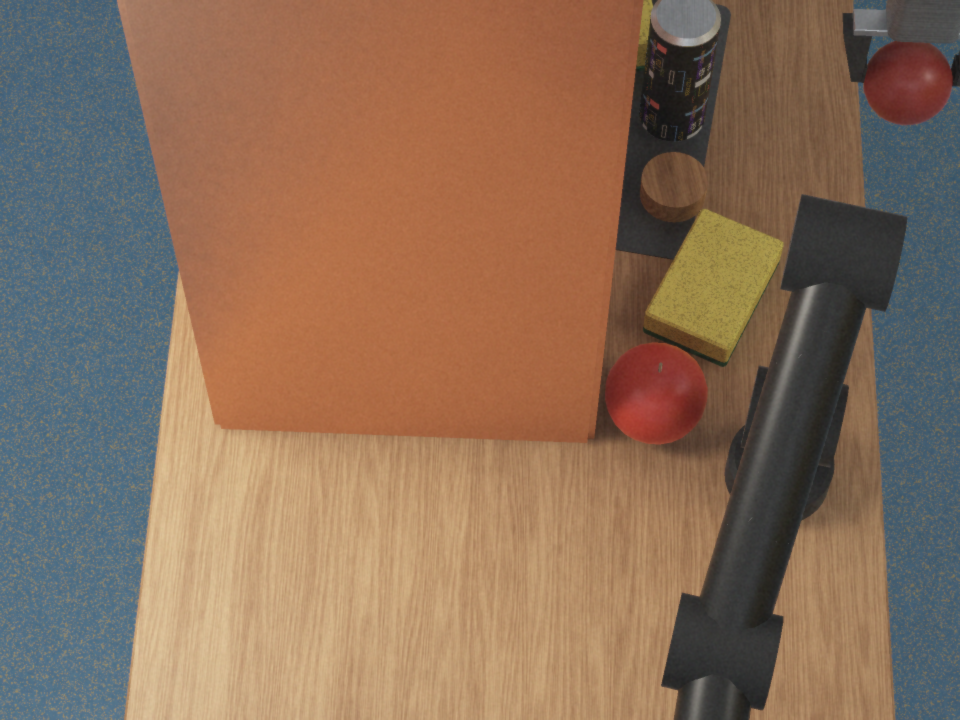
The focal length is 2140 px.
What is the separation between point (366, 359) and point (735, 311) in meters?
0.299

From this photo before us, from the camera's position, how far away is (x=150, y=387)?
2.386 m

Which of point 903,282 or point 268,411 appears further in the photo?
point 903,282

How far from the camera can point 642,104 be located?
5.593 ft

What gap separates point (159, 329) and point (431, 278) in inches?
42.62

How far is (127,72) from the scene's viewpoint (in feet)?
8.509

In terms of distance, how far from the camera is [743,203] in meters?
1.694

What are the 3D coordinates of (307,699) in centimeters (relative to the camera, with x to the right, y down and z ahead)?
(-12.0, 23.7, 149.5)

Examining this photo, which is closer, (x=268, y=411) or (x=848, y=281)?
(x=848, y=281)

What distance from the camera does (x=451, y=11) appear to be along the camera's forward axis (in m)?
1.146

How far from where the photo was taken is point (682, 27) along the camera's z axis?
1608mm

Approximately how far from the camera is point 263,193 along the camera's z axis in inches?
51.60

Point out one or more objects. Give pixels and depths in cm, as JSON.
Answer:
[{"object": "cylinder", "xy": [673, 187], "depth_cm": 167.4}]

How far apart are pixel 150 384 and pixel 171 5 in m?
1.271

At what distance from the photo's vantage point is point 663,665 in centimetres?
150.8

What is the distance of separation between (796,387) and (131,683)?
534 mm

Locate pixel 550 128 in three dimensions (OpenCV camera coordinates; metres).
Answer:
(0.041, -0.134, 1.238)
